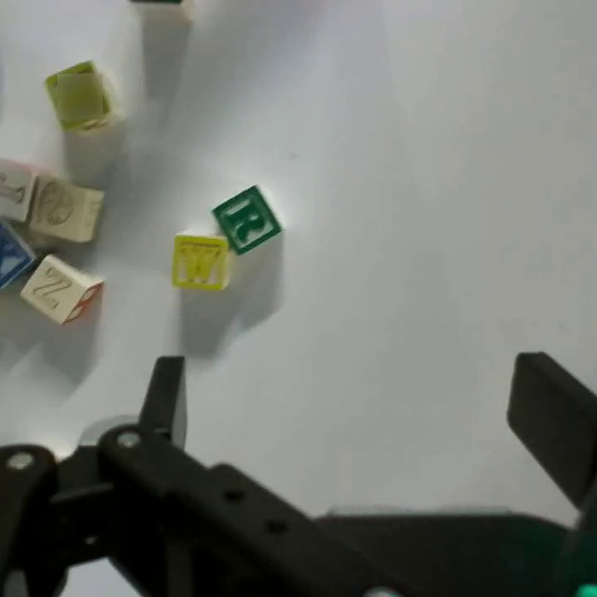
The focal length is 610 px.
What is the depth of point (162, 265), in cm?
37.3
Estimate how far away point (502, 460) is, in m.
0.369
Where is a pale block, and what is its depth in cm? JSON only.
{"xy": [69, 204], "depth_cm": 34.0}
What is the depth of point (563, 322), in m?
0.353
